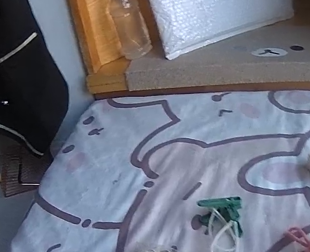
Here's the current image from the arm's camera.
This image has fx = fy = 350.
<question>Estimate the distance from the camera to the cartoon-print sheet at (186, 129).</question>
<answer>about 22.3 in</answer>
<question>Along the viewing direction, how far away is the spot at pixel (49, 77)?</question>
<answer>about 25.9 in</answer>
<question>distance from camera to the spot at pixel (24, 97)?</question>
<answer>about 25.6 in</answer>
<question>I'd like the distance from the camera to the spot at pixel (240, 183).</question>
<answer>about 17.1 in</answer>
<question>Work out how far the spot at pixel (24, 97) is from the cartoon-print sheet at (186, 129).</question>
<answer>about 12.9 in</answer>
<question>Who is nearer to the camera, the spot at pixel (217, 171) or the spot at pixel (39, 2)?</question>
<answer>the spot at pixel (217, 171)</answer>
